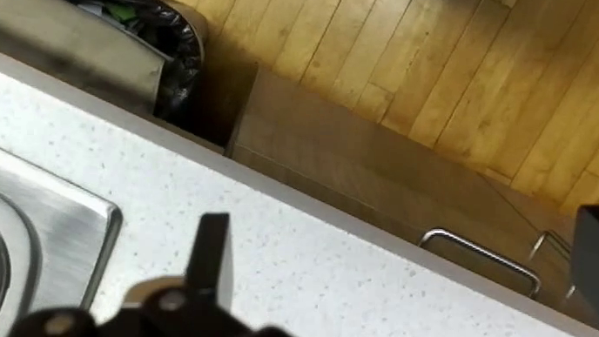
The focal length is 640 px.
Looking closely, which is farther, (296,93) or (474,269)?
(296,93)

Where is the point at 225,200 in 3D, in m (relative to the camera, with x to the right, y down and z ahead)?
(-0.042, 0.018, 0.361)

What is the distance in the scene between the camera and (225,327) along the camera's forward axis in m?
0.105

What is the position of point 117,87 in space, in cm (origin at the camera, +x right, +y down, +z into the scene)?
(-21.3, -9.5, 74.4)

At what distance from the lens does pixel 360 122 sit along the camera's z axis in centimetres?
107.8

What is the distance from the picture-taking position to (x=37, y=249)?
0.373 metres

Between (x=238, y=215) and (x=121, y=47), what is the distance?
1.443 feet

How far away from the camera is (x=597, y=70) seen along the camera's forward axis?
116.7 centimetres

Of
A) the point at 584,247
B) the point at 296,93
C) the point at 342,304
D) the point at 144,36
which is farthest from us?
the point at 296,93

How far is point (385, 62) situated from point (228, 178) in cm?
85.9

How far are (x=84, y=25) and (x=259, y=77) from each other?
1.064ft

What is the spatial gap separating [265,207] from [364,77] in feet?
2.788

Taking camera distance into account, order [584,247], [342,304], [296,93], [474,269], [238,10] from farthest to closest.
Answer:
[238,10] > [296,93] > [474,269] > [342,304] > [584,247]

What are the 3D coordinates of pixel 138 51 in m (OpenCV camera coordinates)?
(-0.185, -0.134, 0.731)

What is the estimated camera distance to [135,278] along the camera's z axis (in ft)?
1.219

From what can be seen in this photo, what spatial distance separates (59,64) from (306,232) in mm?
492

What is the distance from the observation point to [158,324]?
0.108m

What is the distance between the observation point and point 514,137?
1.205 meters

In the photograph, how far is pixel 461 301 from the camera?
38.0 centimetres

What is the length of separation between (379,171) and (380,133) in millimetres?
317

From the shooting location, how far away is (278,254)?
1.210 ft

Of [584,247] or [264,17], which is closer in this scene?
[584,247]

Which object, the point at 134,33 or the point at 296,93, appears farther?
the point at 296,93
